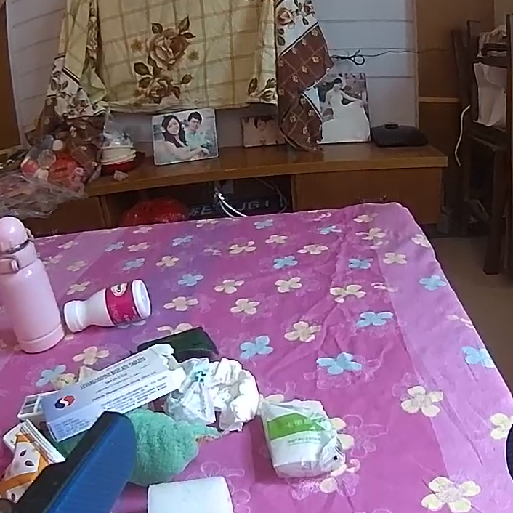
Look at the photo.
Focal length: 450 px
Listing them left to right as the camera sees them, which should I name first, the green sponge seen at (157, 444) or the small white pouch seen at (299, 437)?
The green sponge.
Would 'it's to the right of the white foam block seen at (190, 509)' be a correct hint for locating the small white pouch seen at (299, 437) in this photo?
Yes.
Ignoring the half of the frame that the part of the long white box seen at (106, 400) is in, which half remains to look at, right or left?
Right.
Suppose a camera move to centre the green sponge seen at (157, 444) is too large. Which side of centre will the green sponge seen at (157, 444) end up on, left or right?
Right.
